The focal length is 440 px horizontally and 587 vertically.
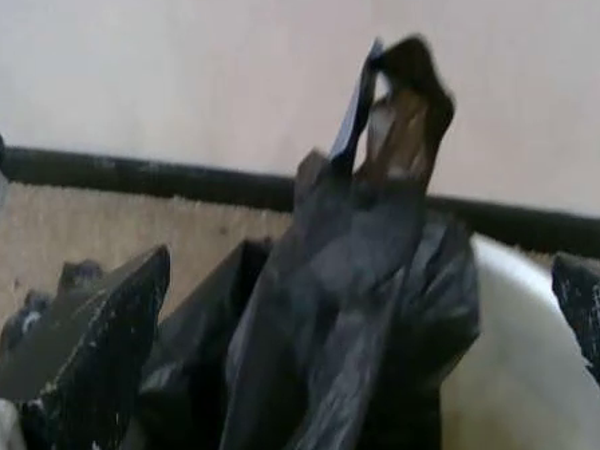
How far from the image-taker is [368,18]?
14.33 inches

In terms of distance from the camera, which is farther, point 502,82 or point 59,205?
point 59,205

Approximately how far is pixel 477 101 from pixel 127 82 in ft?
1.177

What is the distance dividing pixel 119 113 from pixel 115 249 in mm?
141

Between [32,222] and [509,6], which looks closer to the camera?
[509,6]

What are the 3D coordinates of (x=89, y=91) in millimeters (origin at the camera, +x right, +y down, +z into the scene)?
(-240, -113, 502)

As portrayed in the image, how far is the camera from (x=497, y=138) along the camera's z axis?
0.417m

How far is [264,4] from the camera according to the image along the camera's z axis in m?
0.378

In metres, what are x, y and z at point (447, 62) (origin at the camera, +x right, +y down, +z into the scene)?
(0.128, -0.105, 0.376)

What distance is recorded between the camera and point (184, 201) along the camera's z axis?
0.593m

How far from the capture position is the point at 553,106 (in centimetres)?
37.9

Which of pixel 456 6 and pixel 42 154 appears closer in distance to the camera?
pixel 456 6

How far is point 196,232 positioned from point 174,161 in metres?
0.073

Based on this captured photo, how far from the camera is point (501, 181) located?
1.489 ft

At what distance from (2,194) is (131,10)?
390mm

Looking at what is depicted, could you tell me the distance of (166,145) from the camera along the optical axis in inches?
21.19

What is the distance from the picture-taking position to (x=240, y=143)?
50.7 centimetres

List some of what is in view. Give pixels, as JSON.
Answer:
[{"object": "film", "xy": [348, 315]}]
